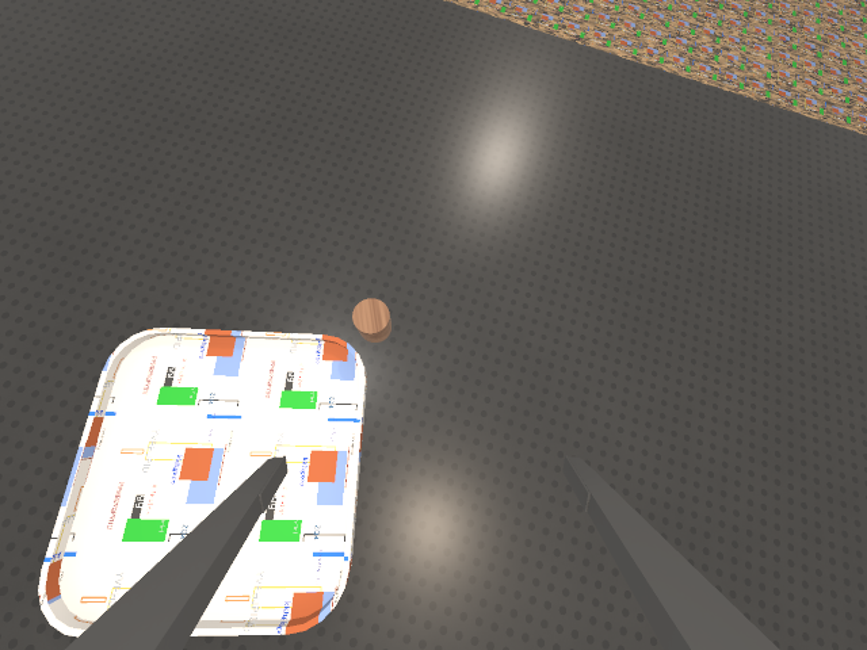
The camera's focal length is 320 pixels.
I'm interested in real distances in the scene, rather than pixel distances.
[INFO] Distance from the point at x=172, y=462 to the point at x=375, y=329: 6 inches
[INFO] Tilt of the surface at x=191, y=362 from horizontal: 0 degrees
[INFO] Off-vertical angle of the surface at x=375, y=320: 90 degrees
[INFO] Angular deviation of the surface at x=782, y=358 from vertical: 90 degrees
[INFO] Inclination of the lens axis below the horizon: 74 degrees
